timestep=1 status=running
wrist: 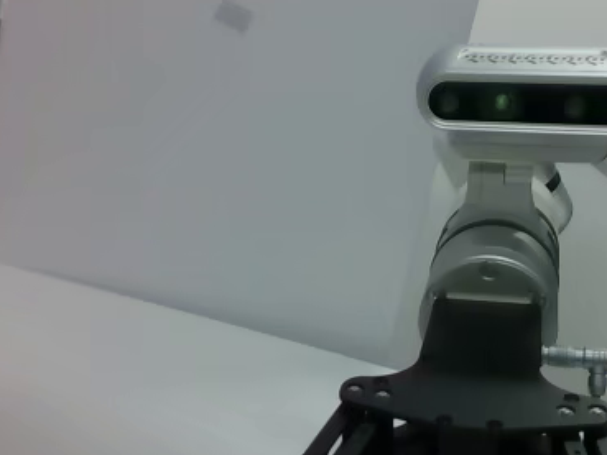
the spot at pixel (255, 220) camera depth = 91 centimeters
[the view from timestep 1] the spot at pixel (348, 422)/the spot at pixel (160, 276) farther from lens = the spot at pixel (160, 276)
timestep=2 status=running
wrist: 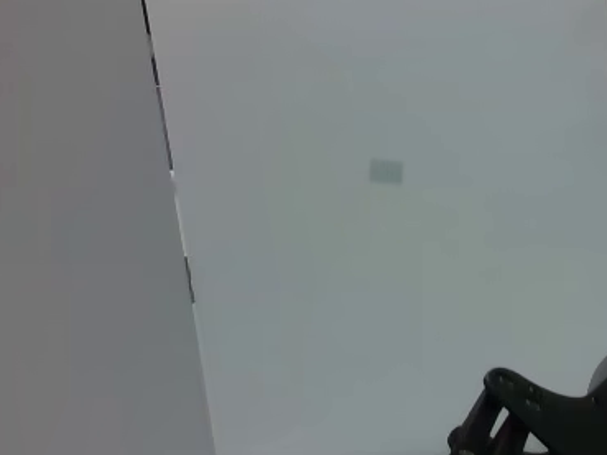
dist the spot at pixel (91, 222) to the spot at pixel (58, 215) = 5 centimeters
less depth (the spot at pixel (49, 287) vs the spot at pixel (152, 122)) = the spot at pixel (49, 287)
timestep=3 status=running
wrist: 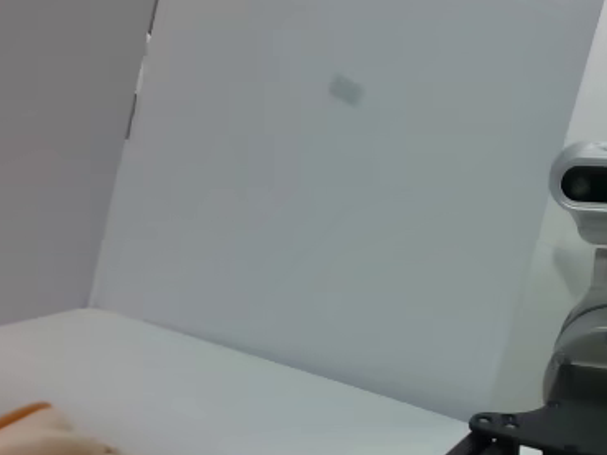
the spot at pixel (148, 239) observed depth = 100 centimeters
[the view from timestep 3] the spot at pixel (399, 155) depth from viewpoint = 94 centimeters
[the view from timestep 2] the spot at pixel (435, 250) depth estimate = 90 centimeters
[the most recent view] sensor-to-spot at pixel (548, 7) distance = 90 centimeters
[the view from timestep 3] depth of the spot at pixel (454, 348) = 93 centimeters
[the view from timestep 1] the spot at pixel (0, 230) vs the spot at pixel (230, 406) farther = the spot at pixel (0, 230)
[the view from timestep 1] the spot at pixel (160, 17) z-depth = 91 centimeters
